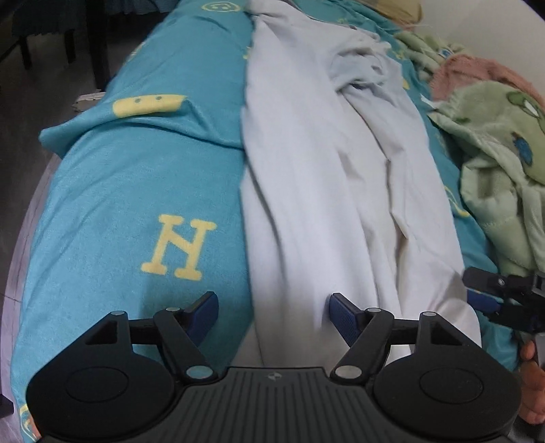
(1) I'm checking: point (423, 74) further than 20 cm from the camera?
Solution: yes
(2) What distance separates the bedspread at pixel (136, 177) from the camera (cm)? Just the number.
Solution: 17.8
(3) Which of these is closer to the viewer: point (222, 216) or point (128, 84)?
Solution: point (222, 216)
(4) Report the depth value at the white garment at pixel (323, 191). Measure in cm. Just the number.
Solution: 18.5
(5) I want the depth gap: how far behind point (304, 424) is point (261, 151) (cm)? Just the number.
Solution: 14.6
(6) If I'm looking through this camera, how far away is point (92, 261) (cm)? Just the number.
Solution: 14.8
